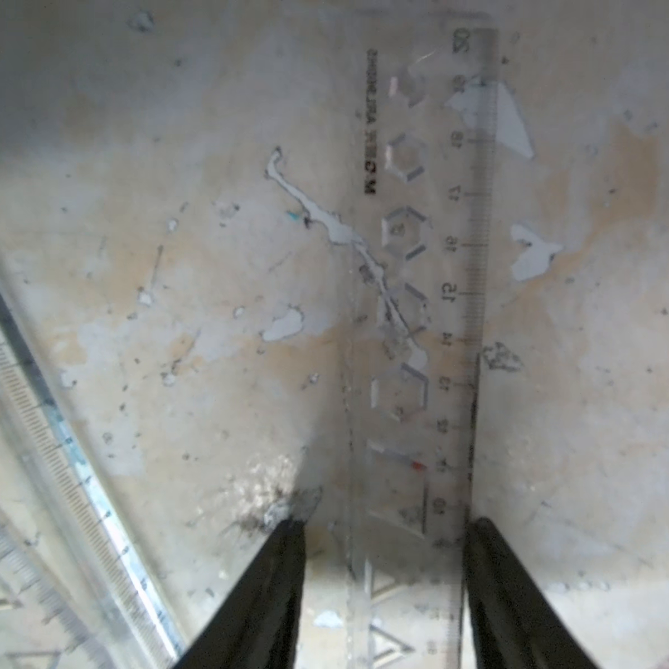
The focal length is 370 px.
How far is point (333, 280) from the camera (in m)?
0.09
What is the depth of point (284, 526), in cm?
8.8
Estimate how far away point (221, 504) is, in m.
0.10
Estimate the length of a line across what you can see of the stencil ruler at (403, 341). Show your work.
Real size ~ 3.1 cm
Opposite edges: (351, 338), (482, 346)
Size in pixels = sqrt((482 - 351)**2 + (346 - 338)**2) = 131 px
